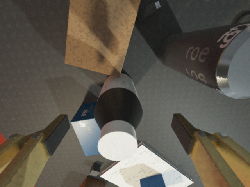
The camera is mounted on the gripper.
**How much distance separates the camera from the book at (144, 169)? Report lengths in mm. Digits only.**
303

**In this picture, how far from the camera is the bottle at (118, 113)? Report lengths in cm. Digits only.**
9.9

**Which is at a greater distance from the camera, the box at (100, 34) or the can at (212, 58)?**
box

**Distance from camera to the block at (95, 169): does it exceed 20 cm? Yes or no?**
Yes

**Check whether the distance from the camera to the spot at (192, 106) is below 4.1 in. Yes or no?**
No

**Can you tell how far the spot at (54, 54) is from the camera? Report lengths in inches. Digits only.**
7.5

